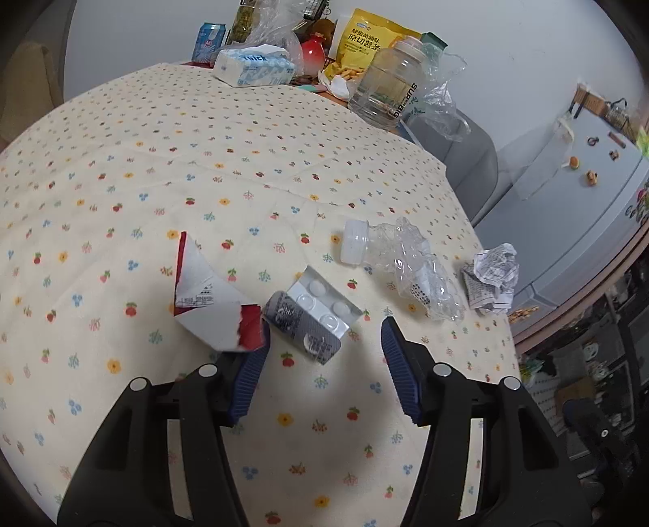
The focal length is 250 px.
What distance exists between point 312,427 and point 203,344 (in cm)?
6.8

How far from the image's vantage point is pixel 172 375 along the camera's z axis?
0.092m

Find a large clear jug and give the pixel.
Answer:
(385, 89)

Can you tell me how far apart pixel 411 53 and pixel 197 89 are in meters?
0.408

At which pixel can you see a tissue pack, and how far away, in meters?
[254,67], 0.319 meters

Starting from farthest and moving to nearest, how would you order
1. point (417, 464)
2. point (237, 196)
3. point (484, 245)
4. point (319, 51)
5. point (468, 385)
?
point (484, 245)
point (319, 51)
point (237, 196)
point (417, 464)
point (468, 385)

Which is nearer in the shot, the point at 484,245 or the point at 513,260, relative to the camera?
the point at 513,260

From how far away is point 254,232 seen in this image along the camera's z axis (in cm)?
16.4

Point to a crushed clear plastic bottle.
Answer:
(402, 264)

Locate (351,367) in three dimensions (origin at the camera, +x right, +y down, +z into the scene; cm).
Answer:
(1.6, 6.2, 13.3)

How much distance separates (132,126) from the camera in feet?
0.589

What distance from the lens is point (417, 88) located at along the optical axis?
406 mm

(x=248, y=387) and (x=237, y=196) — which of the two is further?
(x=237, y=196)

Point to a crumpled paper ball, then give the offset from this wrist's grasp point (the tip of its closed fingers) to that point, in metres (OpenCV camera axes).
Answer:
(493, 280), offset (0.163, -0.015, 0.069)

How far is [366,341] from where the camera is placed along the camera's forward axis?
14.9 cm

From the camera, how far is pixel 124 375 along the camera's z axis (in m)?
0.079

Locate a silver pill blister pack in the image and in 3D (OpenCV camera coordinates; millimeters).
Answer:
(314,320), at (-5, 31, 126)

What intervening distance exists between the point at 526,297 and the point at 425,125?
82.4 centimetres

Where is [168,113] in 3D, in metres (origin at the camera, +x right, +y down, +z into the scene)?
(-0.186, -0.176, 0.216)

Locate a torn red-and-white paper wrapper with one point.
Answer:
(207, 304)

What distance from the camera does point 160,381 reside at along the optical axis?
0.285ft

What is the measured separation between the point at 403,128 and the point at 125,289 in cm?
72.3

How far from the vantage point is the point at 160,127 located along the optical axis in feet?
0.641
